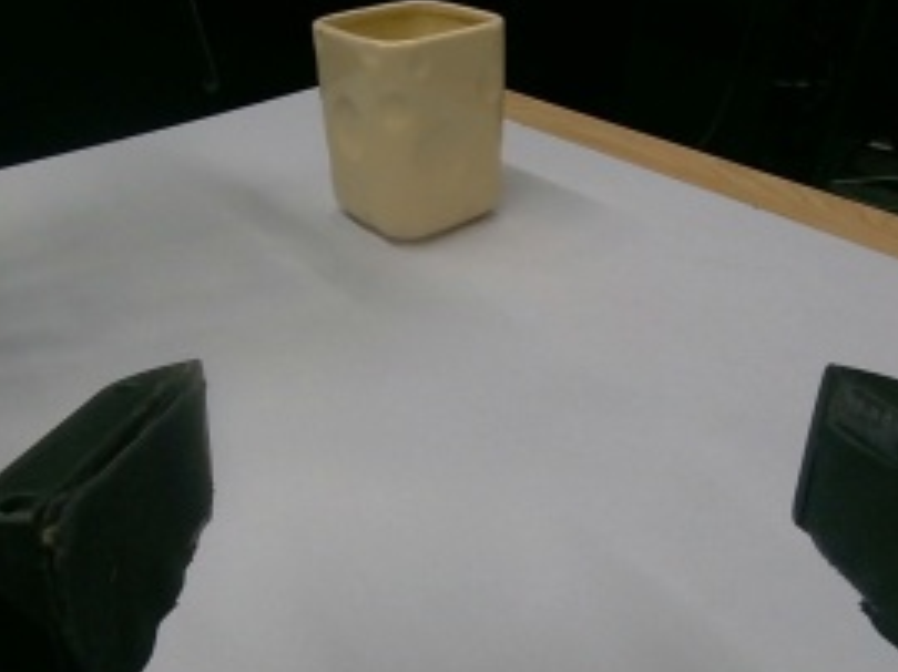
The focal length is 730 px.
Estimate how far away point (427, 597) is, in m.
0.231
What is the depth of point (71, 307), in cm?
37.7
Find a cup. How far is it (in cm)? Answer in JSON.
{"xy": [410, 54], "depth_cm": 34.5}
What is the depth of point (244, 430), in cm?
29.6
